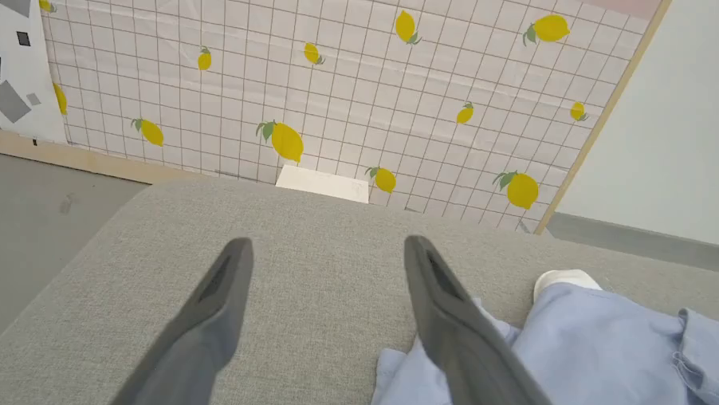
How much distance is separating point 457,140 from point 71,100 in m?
0.88

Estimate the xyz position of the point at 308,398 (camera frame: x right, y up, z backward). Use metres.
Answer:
(-0.032, -0.121, -0.235)

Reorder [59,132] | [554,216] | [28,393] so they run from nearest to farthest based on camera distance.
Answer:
[28,393]
[59,132]
[554,216]

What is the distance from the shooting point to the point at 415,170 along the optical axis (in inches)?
36.78

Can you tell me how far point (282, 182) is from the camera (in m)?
0.86

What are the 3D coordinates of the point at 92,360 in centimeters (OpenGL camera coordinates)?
(-17.0, -10.1, -22.5)

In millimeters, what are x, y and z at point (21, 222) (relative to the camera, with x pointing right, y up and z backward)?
(-730, -40, -756)

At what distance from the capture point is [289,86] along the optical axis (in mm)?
835

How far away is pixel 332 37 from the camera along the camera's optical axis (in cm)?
78.9

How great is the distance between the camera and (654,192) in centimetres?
117.4

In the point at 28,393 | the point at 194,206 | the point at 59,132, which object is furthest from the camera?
the point at 59,132

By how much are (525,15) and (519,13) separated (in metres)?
0.01

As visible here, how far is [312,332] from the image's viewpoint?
0.28 metres

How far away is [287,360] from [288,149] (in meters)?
0.70

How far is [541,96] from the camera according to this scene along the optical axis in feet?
2.79

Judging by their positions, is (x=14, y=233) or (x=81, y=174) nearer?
(x=14, y=233)

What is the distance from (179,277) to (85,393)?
0.354ft

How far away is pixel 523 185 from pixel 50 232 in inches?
41.23

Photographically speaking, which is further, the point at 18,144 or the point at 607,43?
the point at 18,144

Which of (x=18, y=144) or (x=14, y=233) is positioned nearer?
(x=14, y=233)

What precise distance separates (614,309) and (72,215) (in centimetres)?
97.4

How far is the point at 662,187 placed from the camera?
116.6 centimetres

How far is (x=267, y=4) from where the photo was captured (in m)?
0.76
